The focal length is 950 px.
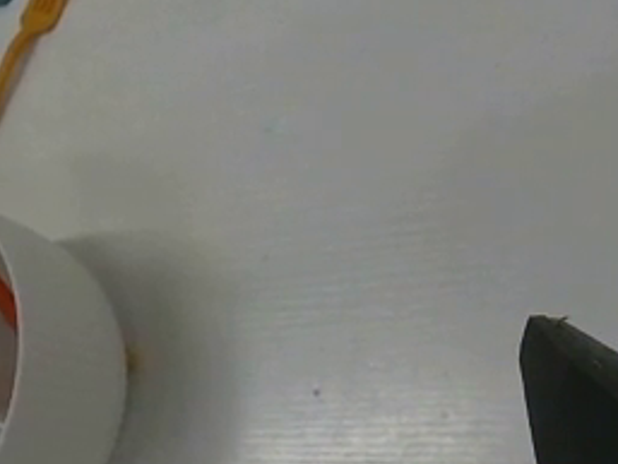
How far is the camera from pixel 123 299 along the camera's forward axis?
0.428 m

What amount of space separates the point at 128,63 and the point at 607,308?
0.832 feet

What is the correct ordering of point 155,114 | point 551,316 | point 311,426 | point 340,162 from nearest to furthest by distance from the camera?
point 551,316 → point 311,426 → point 340,162 → point 155,114

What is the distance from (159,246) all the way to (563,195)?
178 mm

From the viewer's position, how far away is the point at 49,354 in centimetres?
33.5

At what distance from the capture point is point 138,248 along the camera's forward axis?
1.418 feet

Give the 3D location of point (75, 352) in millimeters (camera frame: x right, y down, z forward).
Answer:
(-88, 45, 353)

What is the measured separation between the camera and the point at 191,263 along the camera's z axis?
421 mm

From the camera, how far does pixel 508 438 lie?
1.160ft

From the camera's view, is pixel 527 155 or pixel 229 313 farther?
pixel 229 313

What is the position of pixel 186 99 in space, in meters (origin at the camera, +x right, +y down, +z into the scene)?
(-0.058, -0.062, 0.444)

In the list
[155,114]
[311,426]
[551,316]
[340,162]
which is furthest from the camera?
[155,114]

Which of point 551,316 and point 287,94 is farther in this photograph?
point 287,94

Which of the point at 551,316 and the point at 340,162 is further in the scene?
the point at 340,162

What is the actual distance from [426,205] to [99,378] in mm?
148

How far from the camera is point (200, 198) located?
1.403ft

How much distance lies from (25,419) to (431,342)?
0.510ft

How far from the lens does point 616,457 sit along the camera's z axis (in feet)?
0.338

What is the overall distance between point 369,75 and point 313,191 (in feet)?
0.185

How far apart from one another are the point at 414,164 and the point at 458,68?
45 millimetres

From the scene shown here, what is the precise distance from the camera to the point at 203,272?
418 mm

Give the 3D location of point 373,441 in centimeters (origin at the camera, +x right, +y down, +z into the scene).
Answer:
(2.5, 8.2, 37.1)

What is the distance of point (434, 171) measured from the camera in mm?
391
